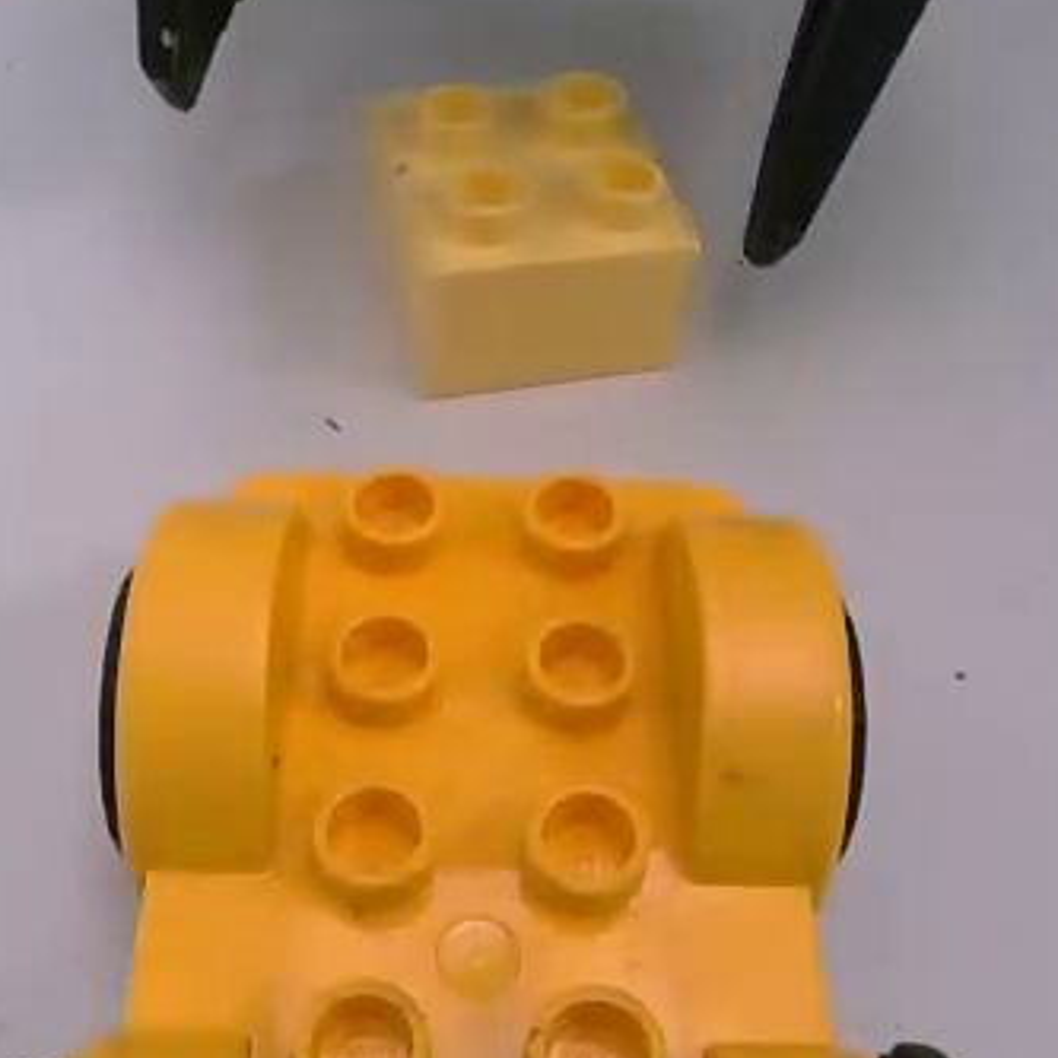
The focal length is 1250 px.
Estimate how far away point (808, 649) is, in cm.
9.4
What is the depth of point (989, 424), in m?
0.15
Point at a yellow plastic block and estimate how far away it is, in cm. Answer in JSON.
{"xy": [541, 236], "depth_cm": 13.8}
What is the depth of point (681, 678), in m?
0.10
